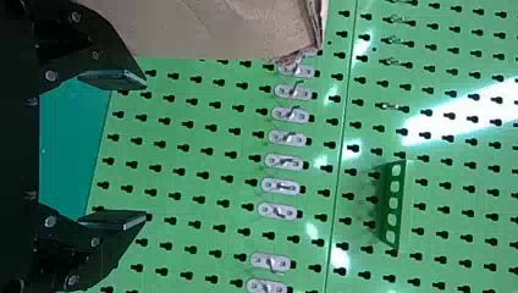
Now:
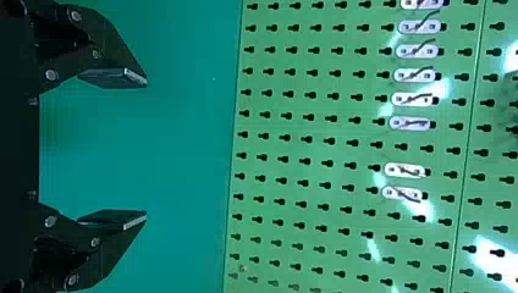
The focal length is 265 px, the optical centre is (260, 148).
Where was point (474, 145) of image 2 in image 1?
[337, 238]
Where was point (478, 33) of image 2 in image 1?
[340, 129]
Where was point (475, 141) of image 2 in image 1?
[338, 233]
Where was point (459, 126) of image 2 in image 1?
[325, 216]
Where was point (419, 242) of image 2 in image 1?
out of view
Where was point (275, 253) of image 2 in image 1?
out of view
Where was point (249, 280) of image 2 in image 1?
out of view
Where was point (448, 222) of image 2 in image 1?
out of view
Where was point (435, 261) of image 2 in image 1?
out of view
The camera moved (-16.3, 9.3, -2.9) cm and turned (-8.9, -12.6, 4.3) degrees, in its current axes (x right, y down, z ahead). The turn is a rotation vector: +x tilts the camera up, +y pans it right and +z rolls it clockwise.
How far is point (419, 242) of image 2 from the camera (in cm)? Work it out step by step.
In image 1: out of view, so can't triangulate
Estimated depth ≈ 58.7 cm
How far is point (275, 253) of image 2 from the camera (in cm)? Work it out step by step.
In image 1: out of view, so can't triangulate
Estimated depth ≈ 65.2 cm
